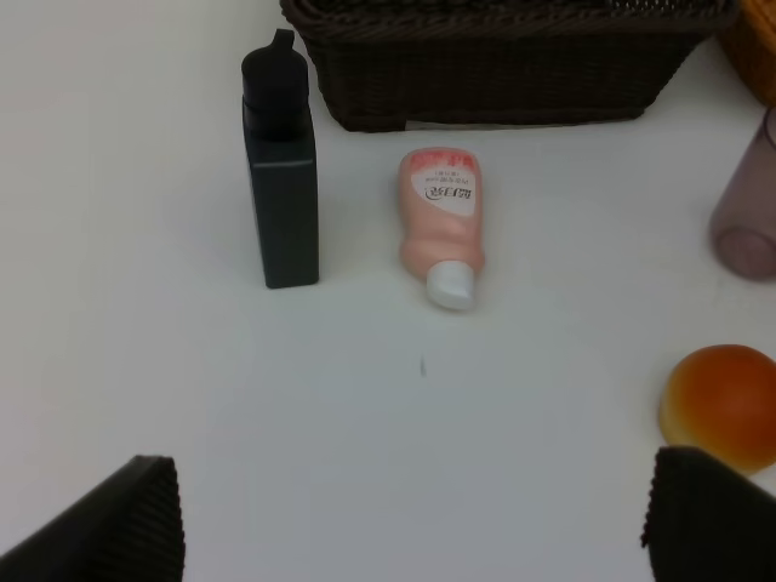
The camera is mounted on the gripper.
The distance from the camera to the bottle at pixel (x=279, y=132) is 15in.
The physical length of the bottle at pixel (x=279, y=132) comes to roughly 6in.
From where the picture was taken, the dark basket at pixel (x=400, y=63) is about 19in away.
